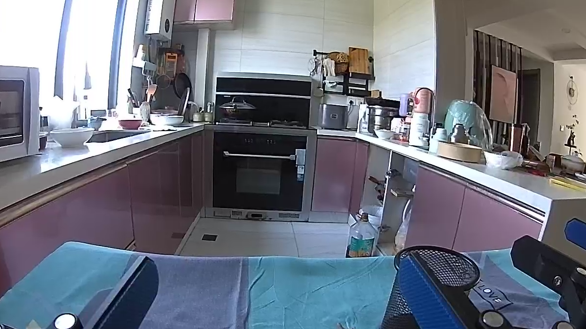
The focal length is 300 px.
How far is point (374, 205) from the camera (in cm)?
204.3
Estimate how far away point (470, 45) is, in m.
2.823
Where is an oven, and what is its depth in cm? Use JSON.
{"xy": [263, 168], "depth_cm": 243.3}
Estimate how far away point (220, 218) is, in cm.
249.2
